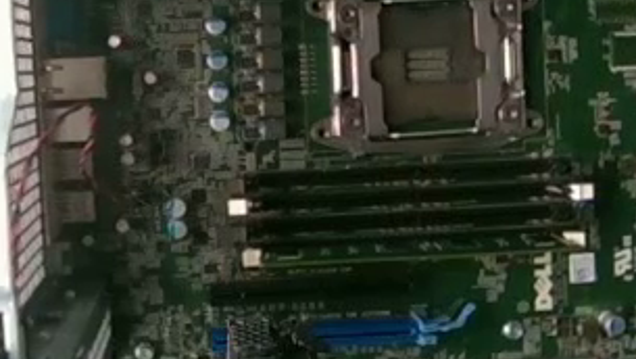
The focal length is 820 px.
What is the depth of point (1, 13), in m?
0.223
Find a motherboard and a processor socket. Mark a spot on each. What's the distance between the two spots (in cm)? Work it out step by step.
Motherboard: at (407, 126), depth ≈ 35.9 cm
Processor socket: at (426, 49), depth ≈ 36.0 cm
Offset in the image plane ≈ 3.5 cm
Depth offset = 36.0 - 35.9 = 0.1 cm
Total distance = sqrt(offset in the image plane^2 + depth offset^2) = sqrt(3.5^2 + 0.1^2) = 3.5 cm
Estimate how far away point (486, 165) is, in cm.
36.1
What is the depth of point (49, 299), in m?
0.310
